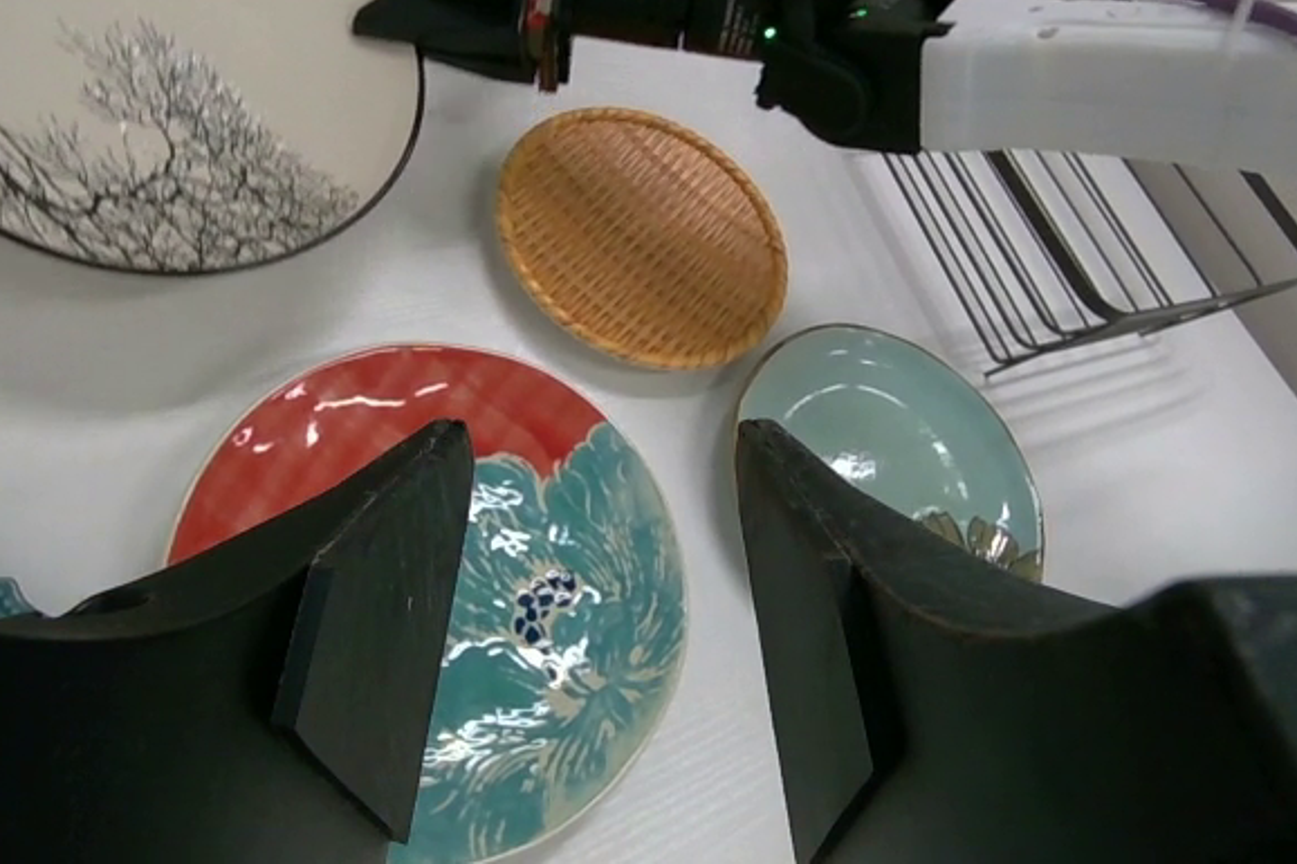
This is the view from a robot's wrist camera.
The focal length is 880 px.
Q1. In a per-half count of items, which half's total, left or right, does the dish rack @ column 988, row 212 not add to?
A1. left

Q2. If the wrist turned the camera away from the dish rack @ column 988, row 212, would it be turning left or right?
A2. left

